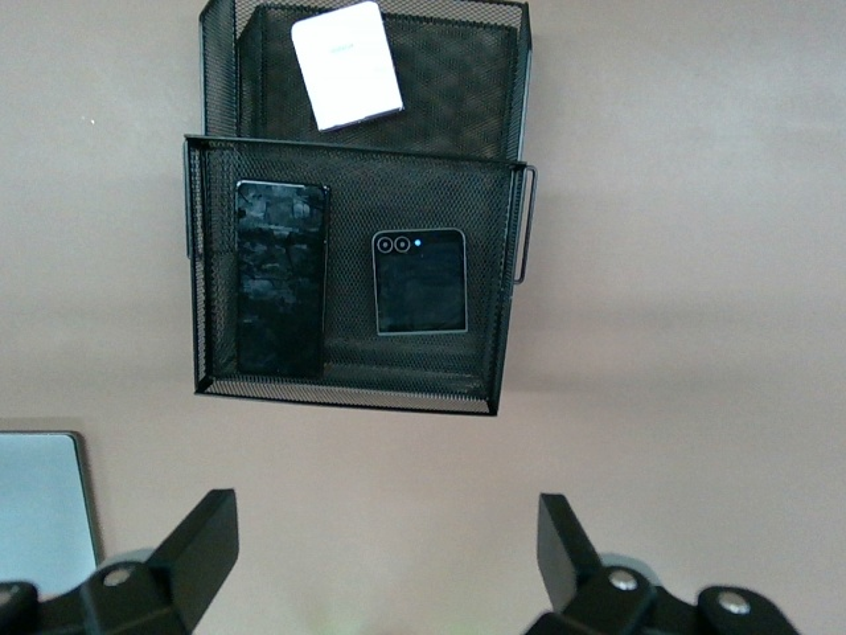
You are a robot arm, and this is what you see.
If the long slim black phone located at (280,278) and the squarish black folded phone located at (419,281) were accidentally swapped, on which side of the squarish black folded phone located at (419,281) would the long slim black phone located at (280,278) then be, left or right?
Right
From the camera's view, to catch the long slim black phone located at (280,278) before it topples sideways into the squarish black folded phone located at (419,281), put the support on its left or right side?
Right
